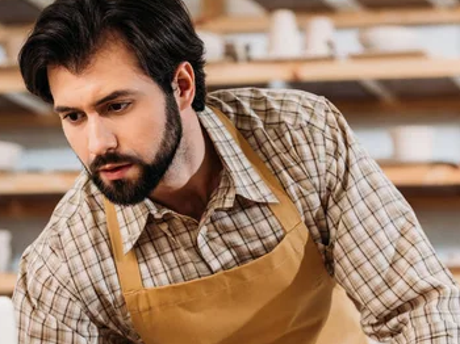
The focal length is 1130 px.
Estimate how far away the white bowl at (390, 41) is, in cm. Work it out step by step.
Edges: (359, 40), (418, 38)
True span ≈ 18.2 cm
Apparent span = sqrt((418 - 359)^2 + (40 - 38)^2) = 59 px
Distance from the camera = focal length * true span / apparent span = 1130 * 18.2 / 59 = 348.6 cm
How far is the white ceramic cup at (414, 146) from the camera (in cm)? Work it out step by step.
Edges: (392, 144), (433, 144)
True span ≈ 12.5 cm
Apparent span = 433 - 392 = 41 px
Distance from the camera = focal length * true span / apparent span = 1130 * 12.5 / 41 = 344.5 cm
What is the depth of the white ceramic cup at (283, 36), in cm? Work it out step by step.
Edges: (284, 9), (284, 58)
True span ≈ 15.4 cm
Apparent span = 58 - 9 = 49 px
Distance from the camera = focal length * true span / apparent span = 1130 * 15.4 / 49 = 355.1 cm
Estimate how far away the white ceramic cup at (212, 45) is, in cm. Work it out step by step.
Edges: (211, 32), (211, 62)
True span ≈ 9.7 cm
Apparent span = 62 - 32 = 30 px
Distance from the camera = focal length * true span / apparent span = 1130 * 9.7 / 30 = 365.4 cm
